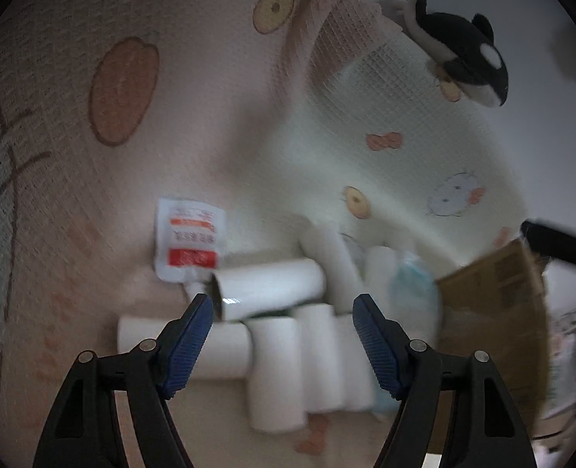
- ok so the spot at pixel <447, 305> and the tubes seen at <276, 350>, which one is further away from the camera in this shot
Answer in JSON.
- {"value": "spot at pixel <447, 305>"}
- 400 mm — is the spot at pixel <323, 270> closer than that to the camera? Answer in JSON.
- {"value": true}
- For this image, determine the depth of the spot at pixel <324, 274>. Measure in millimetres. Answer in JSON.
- {"value_mm": 246}
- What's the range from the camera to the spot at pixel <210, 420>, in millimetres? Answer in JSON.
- {"value_mm": 149}
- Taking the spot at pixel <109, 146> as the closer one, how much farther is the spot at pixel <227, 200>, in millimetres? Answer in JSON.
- {"value_mm": 147}
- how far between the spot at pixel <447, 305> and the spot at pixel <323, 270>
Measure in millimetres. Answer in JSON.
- {"value_mm": 178}
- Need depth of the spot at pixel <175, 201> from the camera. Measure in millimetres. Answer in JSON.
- {"value_mm": 203}
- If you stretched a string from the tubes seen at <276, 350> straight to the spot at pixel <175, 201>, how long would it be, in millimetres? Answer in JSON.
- {"value_mm": 159}
